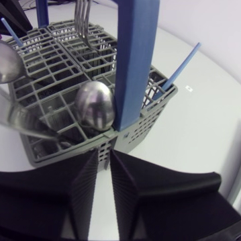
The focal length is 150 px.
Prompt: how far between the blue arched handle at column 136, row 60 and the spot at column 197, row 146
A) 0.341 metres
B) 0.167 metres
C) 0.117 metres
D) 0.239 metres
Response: D)

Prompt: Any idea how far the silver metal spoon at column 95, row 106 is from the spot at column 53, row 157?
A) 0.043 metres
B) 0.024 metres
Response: A)

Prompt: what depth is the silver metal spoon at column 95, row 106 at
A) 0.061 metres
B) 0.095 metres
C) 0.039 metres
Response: B)

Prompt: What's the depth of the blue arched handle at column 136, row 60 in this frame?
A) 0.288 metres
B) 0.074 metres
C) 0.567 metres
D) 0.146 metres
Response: B)

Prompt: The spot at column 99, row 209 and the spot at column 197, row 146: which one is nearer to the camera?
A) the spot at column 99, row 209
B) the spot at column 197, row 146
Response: A)

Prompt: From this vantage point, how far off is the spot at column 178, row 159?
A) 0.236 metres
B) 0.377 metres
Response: A)

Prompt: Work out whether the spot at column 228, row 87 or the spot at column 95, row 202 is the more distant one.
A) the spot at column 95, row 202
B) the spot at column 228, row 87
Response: B)

